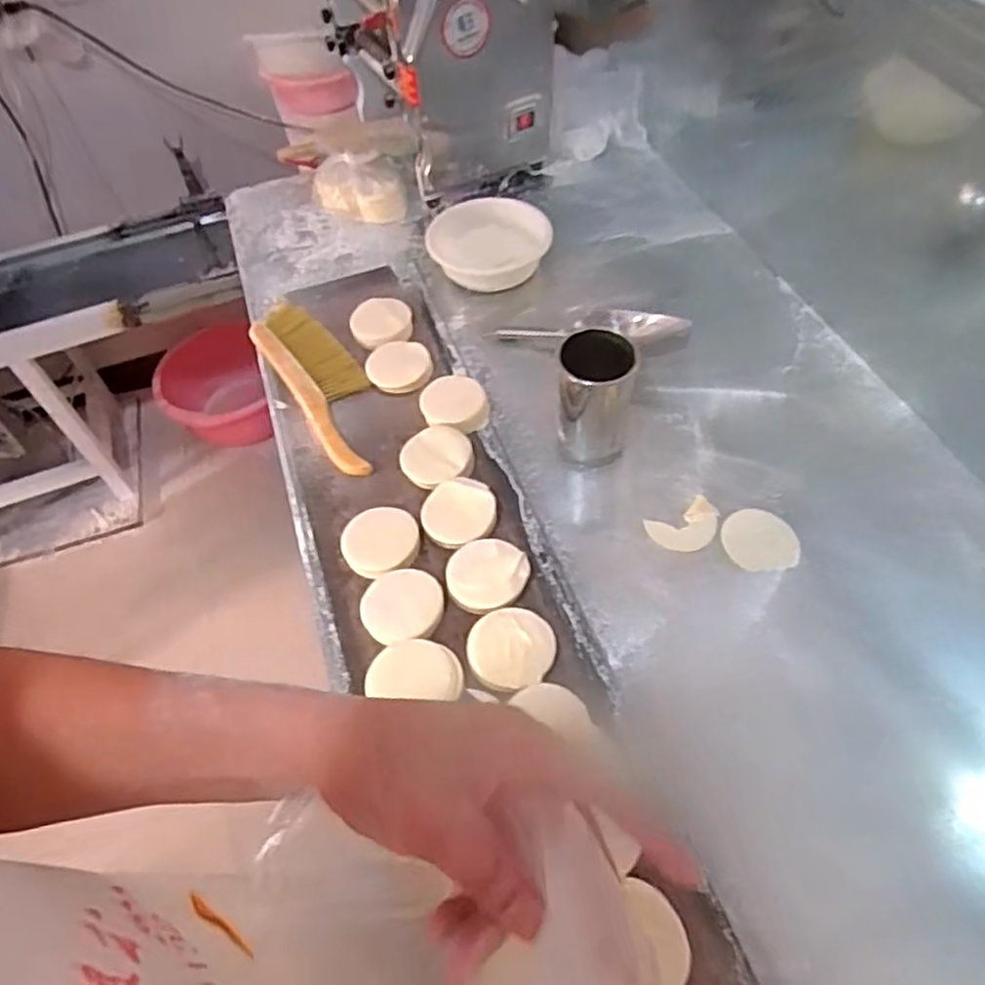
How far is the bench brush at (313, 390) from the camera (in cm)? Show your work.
Edges: (269, 312), (372, 471)
Physical size across the line of sight: about 26.8 cm
Size in the image = sqrt((372 - 269)^2 + (471 - 312)^2) = 189 px
Focal length: about 690 px
Distance = focal length * physical size / size in the image = 690 * 26.8 / 189 = 97.8 cm
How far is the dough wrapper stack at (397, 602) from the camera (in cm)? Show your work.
Edges: (359, 606), (444, 606)
Physical size across the line of sight: about 9.3 cm
Size in the image = 444 - 359 = 85 px
Distance = focal length * physical size / size in the image = 690 * 9.3 / 85 = 75.5 cm
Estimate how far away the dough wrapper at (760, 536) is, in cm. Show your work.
Edges: (720, 540), (799, 540)
Physical size across the line of sight: about 9.3 cm
Size in the image = 799 - 720 = 79 px
Distance = focal length * physical size / size in the image = 690 * 9.3 / 79 = 81.2 cm
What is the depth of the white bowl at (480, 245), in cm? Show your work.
Edges: (424, 242), (552, 242)
Physical size across the line of sight: about 21.0 cm
Size in the image = 552 - 424 = 128 px
Distance = focal length * physical size / size in the image = 690 * 21.0 / 128 = 113.2 cm
